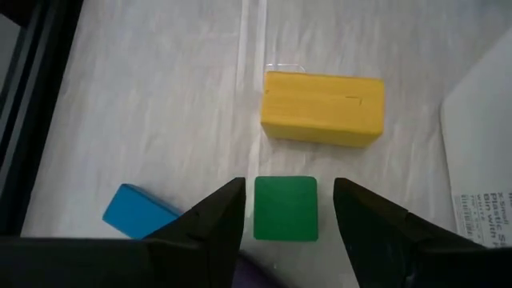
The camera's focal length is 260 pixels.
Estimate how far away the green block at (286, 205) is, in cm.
12.0
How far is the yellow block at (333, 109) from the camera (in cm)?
12.8
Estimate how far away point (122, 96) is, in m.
0.185
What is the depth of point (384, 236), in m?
0.068
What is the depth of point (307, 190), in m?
0.122
